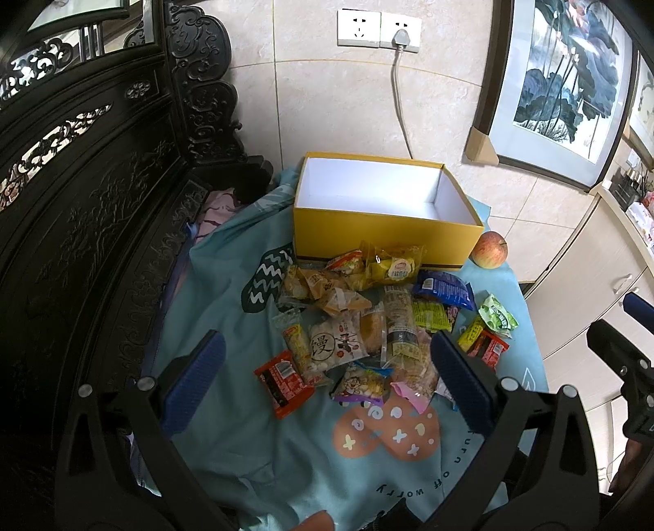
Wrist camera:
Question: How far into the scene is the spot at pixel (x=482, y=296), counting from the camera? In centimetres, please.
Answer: The distance between the lens and the spot at pixel (x=482, y=296) is 41cm.

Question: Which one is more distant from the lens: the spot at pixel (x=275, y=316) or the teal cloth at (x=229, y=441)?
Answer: When the spot at pixel (x=275, y=316) and the teal cloth at (x=229, y=441) are compared by camera distance, the farther is the spot at pixel (x=275, y=316).

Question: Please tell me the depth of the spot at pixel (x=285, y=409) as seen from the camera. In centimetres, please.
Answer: From where the picture was taken, the spot at pixel (x=285, y=409) is about 28cm away.

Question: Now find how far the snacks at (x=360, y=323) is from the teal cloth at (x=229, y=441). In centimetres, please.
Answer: Between the teal cloth at (x=229, y=441) and the snacks at (x=360, y=323), the distance is 25cm.

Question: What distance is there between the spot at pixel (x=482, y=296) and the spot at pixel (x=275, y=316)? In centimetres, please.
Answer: The real-world distance between the spot at pixel (x=482, y=296) and the spot at pixel (x=275, y=316) is approximately 38cm.

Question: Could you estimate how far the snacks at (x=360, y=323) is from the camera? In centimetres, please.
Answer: Along the camera's viewing axis, the snacks at (x=360, y=323) is 35cm out.

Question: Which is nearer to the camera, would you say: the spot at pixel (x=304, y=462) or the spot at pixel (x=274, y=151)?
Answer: From the camera's viewpoint, the closer of the spot at pixel (x=304, y=462) and the spot at pixel (x=274, y=151) is the spot at pixel (x=304, y=462).

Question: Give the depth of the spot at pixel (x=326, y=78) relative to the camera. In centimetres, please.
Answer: The distance between the lens and the spot at pixel (x=326, y=78) is 42cm.

